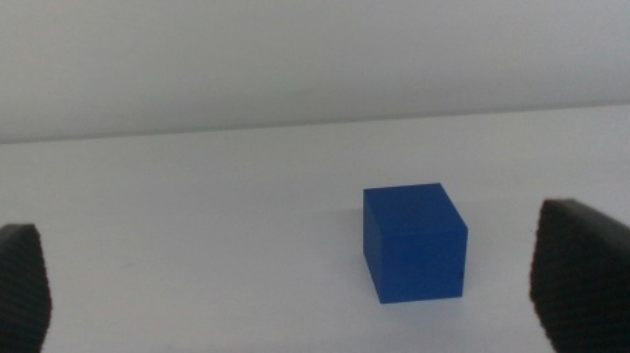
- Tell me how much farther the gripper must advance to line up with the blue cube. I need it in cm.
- The forward offset of the blue cube from the gripper's fingertips along the approach axis is 20.0 cm.
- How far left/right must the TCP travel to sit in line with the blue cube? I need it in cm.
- Centering the tool tip on the blue cube calls for a sideways translation of 8.1 cm right.
